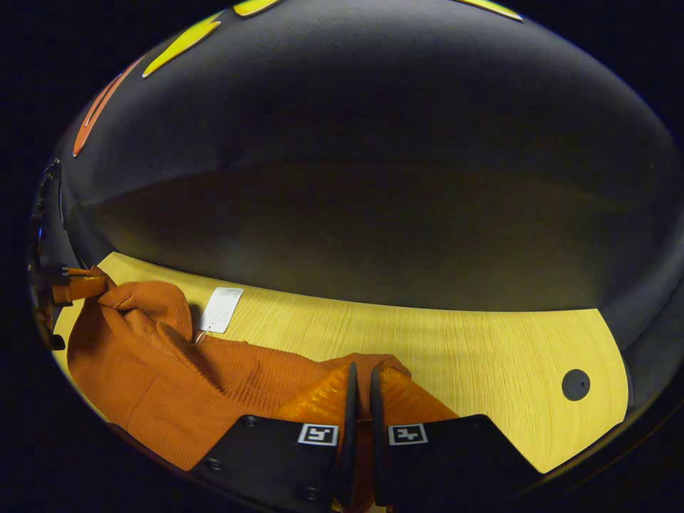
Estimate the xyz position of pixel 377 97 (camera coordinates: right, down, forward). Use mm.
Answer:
(19, -115, 111)

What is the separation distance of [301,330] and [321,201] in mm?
179

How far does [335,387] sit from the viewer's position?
109 millimetres

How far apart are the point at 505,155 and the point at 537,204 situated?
5.9cm

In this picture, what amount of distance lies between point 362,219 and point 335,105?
4.10 inches

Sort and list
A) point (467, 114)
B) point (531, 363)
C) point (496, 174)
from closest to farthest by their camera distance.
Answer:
point (467, 114), point (496, 174), point (531, 363)

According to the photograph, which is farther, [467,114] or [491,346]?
[491,346]

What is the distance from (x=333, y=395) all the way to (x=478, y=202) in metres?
0.179

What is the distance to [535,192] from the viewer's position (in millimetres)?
129

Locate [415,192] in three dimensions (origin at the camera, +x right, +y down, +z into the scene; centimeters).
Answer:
(5.4, -5.4, 15.9)

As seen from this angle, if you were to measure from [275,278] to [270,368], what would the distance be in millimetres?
127

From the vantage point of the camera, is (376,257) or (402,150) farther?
(376,257)

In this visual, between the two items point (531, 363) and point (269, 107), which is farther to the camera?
point (531, 363)

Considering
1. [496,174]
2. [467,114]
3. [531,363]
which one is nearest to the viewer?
[467,114]

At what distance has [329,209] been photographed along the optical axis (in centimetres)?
18.5

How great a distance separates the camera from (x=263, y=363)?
0.717 ft

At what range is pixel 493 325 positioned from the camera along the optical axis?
242mm

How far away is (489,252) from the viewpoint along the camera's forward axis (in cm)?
18.4

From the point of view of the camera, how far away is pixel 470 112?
0.105 m

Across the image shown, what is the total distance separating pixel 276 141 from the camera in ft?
0.483

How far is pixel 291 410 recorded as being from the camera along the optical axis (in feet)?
0.287

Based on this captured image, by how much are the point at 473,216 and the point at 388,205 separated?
71 millimetres

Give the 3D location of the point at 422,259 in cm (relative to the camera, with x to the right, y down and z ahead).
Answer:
(7.6, 0.3, 20.8)
